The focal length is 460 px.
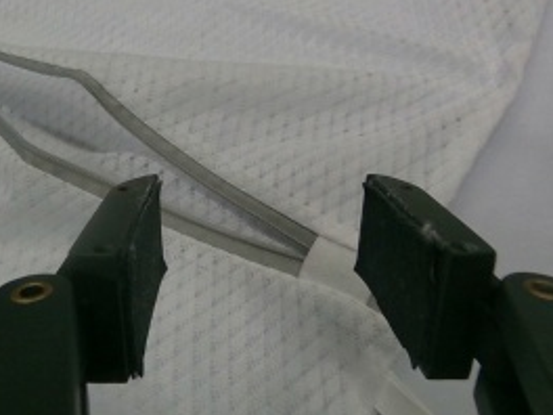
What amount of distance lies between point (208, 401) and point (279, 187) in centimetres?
7.9

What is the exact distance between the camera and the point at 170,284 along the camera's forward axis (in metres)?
0.163

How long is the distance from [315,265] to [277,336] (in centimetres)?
2.8

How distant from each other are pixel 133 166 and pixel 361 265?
0.359 ft

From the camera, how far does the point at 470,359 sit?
0.082 meters

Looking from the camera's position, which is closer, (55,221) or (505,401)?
(505,401)

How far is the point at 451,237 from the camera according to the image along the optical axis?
7.9 centimetres

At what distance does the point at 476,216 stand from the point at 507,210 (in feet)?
0.038

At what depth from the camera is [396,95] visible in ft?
0.635

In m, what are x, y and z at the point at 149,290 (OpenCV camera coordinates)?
(-0.025, 0.016, 0.087)

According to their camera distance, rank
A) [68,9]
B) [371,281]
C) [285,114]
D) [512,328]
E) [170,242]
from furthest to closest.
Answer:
1. [68,9]
2. [285,114]
3. [170,242]
4. [371,281]
5. [512,328]

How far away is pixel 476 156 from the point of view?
0.176 metres

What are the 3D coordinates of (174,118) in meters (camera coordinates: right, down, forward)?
(-0.042, -0.037, 0.185)

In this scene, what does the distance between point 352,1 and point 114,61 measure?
4.67 inches

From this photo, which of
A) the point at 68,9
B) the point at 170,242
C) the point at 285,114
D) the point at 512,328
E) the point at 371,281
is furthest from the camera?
the point at 68,9

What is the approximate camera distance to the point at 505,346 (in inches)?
2.78

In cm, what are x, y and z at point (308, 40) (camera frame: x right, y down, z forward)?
(1.5, -7.8, 21.2)

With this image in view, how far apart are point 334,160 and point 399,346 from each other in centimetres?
7.2

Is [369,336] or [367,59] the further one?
[367,59]

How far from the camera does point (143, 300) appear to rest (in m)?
0.080

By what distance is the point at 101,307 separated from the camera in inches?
2.76

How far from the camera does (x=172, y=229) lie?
0.568ft

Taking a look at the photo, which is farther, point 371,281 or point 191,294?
point 191,294
